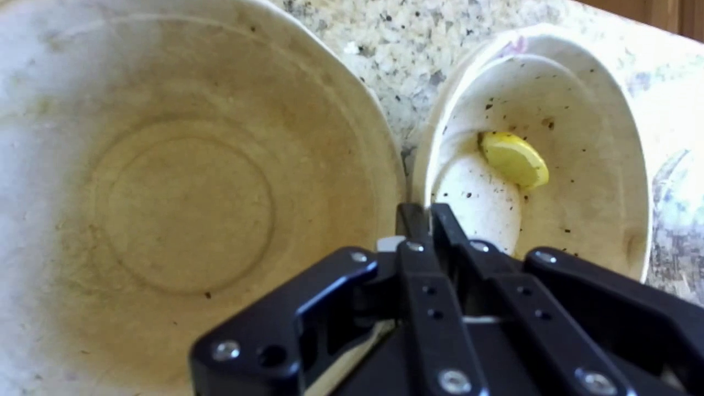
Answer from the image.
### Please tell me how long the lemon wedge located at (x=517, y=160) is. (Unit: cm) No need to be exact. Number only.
5

